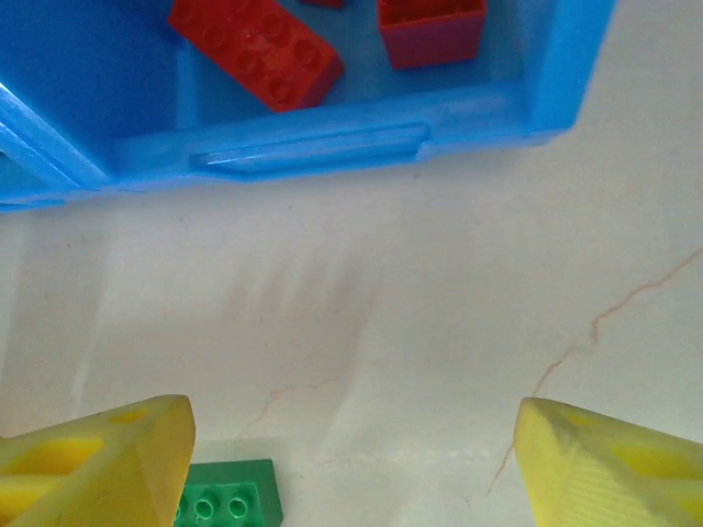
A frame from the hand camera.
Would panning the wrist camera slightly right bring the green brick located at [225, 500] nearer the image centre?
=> no
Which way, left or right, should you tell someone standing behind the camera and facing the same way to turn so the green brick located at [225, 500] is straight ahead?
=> left
